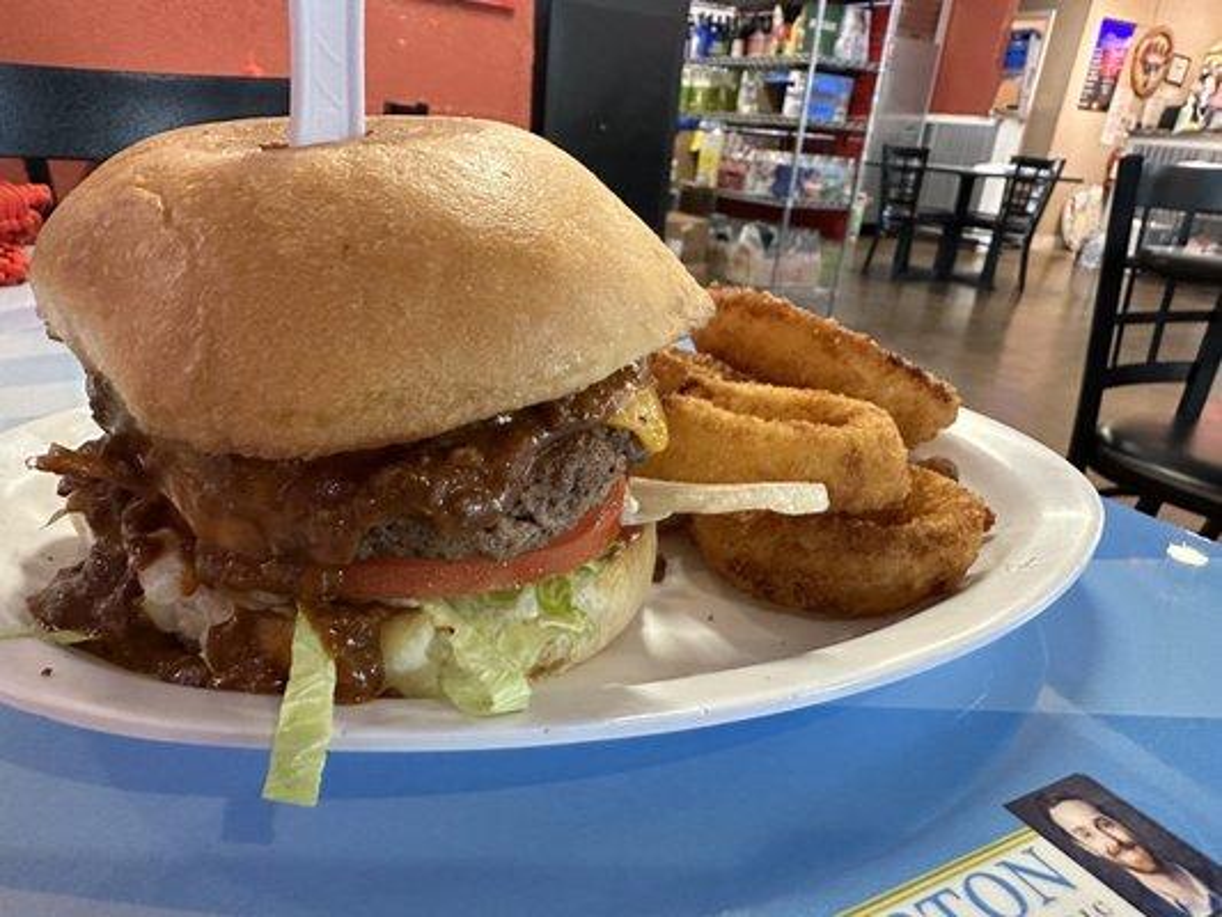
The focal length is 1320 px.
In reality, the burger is 11 centimeters wide.
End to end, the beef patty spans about 10 centimeters.
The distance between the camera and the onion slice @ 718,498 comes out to 28 centimeters.
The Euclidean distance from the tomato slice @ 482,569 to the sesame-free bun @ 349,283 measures 6 centimeters.
